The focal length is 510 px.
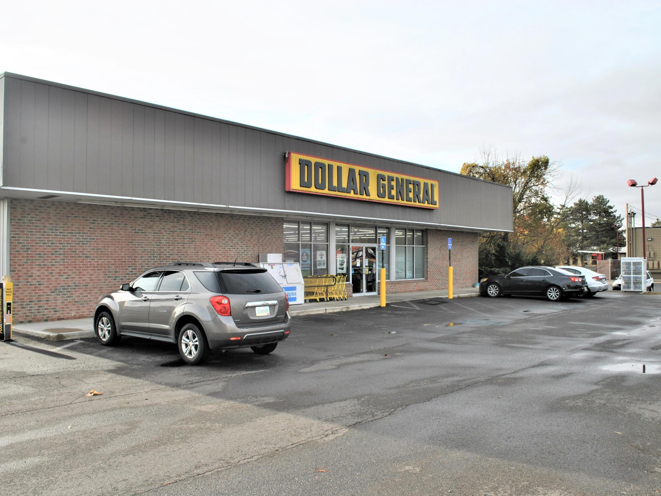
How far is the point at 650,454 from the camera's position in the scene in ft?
15.3

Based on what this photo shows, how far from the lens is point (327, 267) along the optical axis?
21.4 m

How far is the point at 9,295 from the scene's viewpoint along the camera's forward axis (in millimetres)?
11146

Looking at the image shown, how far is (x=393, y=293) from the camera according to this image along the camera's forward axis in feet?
80.1

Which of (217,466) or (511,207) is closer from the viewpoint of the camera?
(217,466)

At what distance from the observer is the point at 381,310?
18192mm

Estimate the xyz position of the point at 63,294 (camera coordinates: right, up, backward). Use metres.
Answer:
(-7.06, -1.23, -13.62)

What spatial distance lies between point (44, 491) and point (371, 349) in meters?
7.11

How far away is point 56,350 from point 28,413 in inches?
176

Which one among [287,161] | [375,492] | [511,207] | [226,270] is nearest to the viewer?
[375,492]

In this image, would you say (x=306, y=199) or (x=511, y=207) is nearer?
(x=306, y=199)

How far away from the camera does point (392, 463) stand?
14.6 ft

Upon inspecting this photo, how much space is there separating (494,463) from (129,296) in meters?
7.80

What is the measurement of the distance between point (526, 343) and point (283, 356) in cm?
530

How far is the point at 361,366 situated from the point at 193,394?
299 cm

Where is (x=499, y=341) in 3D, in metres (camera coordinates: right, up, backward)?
(3.76, -2.07, -11.33)

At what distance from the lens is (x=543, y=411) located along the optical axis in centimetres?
600

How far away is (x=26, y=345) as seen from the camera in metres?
10.5

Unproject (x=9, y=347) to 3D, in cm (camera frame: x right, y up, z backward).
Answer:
(-640, -198, -1031)

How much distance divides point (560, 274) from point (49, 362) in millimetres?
20117

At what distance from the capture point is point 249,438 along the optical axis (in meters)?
5.07

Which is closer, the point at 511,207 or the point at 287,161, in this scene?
the point at 287,161

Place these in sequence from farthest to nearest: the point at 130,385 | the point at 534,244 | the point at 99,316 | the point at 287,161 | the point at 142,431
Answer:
the point at 534,244, the point at 287,161, the point at 99,316, the point at 130,385, the point at 142,431
